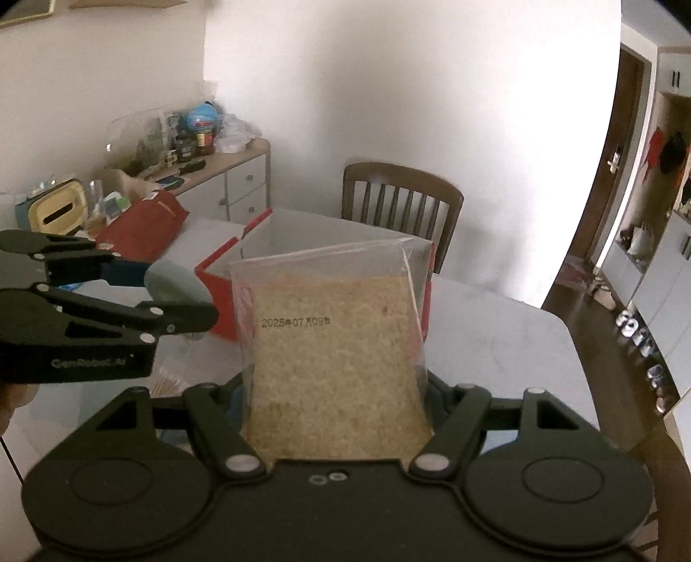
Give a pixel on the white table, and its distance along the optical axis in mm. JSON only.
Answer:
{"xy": [497, 337], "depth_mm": 472}

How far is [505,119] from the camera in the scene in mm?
883

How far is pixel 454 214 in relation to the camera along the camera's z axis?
41.08 inches

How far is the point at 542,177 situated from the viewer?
947mm

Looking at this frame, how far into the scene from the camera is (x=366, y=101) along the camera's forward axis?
100.9cm

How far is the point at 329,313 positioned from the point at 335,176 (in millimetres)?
1189

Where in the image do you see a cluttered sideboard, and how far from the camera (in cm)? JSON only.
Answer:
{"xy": [207, 173], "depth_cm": 91.5}

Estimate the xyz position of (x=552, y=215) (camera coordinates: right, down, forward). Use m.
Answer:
(0.820, -0.305, 1.013)

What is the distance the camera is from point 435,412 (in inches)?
4.14

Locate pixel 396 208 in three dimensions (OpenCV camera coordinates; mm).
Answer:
(221, -338, 1205)

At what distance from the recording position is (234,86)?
3.554 feet

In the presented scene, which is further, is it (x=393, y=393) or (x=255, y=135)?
(x=255, y=135)

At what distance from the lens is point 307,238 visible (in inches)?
20.96

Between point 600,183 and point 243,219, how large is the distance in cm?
282.5

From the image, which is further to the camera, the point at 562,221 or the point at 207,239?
the point at 562,221

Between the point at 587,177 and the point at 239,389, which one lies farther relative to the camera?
the point at 587,177

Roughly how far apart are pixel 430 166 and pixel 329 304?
1.115 metres

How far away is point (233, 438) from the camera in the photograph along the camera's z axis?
0.064m

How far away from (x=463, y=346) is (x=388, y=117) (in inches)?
36.04
